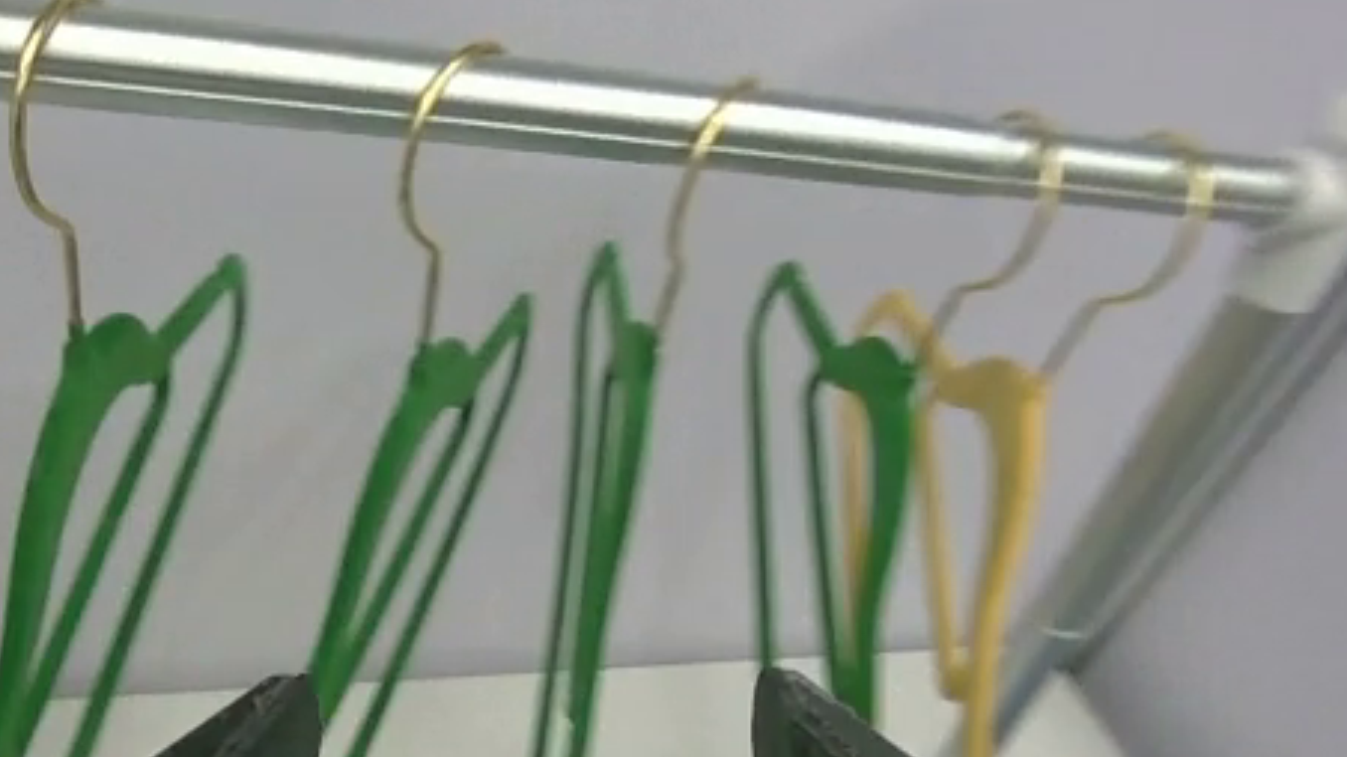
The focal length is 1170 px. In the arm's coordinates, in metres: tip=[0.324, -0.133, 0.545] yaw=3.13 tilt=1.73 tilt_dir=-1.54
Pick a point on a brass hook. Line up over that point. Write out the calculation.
Brass hook: at (55, 7)
Spot straight below the gripper: below the image
Error right in the image ≈ -0.100 m
Error up in the image ≈ 0.131 m
Image right, in the arm's axes = (cos(yaw), sin(yaw)) = (cos(3.13), sin(3.13)) = (-1.000, 0.012)
Image up, in the arm's axes = (-sin(yaw), cos(yaw)) = (-0.012, -1.000)
Move = error right × image right + error up × image up = -0.100 × (-1.000, 0.012) + 0.131 × (-0.012, -1.000) = (0.098, -0.132) m
Target = tip + move = (0.324, -0.133) + (0.098, -0.132) = (0.422, -0.265) m
Length of the move = √(0.098² + (-0.132)²) = 0.164 m
Lined up already (within 0.02 m)? 0.164 ≥ 0.02, so no
